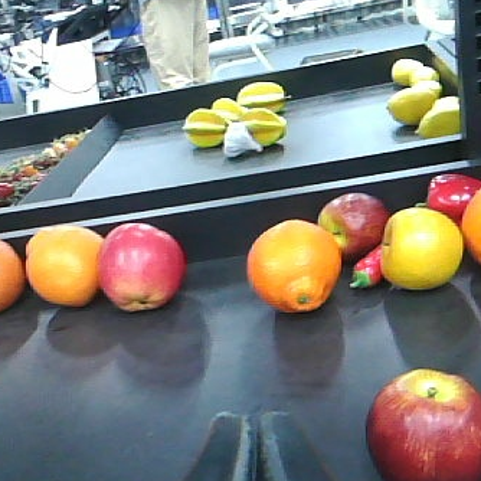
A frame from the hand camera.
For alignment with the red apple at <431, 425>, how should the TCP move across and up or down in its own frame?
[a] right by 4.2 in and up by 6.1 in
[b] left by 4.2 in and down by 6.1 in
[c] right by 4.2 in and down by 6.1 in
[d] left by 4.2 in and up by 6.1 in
c
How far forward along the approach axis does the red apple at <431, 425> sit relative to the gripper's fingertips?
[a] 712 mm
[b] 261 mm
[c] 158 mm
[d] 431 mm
b
